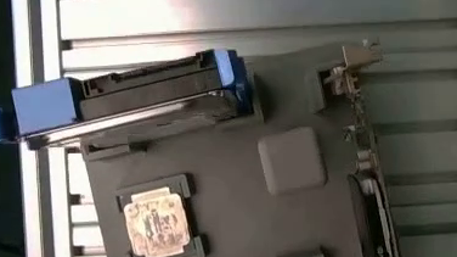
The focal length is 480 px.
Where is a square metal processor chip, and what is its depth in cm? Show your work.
Position in the image: (157, 225)
Edges: (149, 191), (164, 255)
Span in pixels = sqrt((164 - 149)^2 + (255 - 191)^2) = 66 px
Physical span: about 4.8 cm
Distance from the camera = focal length * physical span / span in pixels = 480 * 4.8 / 66 = 34.9 cm
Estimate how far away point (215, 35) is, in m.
0.371
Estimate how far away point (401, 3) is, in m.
0.373
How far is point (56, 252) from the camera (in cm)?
36.8
